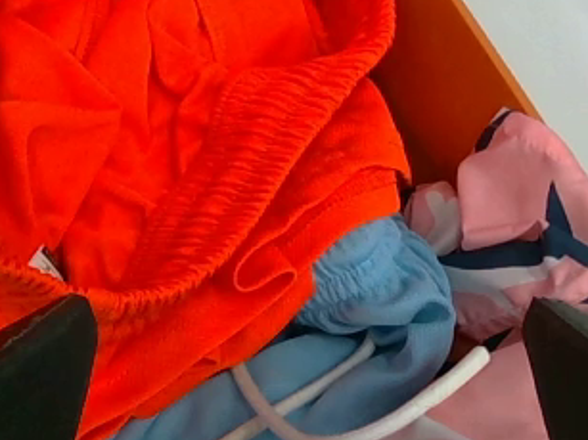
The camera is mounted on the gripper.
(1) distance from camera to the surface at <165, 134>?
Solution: 30.2 cm
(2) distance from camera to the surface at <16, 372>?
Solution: 11.3 cm
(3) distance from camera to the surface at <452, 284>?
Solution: 29.5 cm
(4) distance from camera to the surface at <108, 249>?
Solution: 26.9 cm
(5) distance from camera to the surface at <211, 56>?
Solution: 32.9 cm
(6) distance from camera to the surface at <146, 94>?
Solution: 30.3 cm
